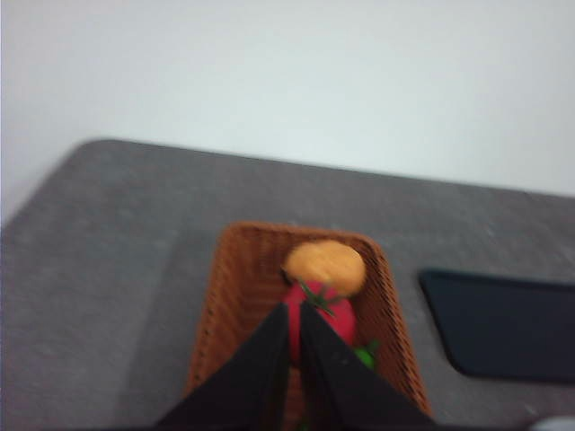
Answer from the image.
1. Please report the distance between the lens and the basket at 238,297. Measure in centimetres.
44.6 cm
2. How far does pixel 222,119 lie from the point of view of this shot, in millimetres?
706 mm
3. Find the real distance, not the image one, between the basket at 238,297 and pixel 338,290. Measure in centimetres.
11.0 cm
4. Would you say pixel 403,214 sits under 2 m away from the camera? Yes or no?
Yes
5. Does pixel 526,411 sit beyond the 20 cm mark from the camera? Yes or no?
Yes
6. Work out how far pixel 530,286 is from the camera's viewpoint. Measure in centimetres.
58.2 cm
